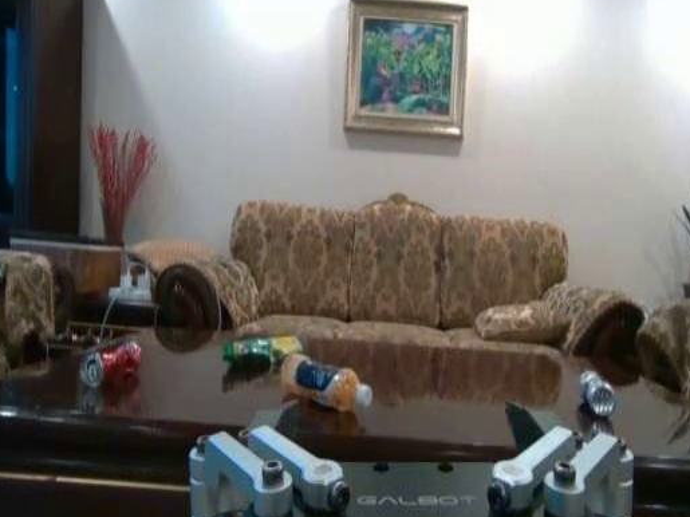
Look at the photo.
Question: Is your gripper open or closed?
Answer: My gripper is open.

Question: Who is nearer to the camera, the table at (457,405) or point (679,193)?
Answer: The table at (457,405)

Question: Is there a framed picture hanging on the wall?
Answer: Yes, there is.

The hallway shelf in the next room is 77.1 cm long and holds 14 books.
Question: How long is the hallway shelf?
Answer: 77.1 cm

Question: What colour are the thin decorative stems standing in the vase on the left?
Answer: Red

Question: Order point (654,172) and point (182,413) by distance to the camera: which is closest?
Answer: Point (182,413)

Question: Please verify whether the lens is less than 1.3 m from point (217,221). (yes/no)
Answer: No

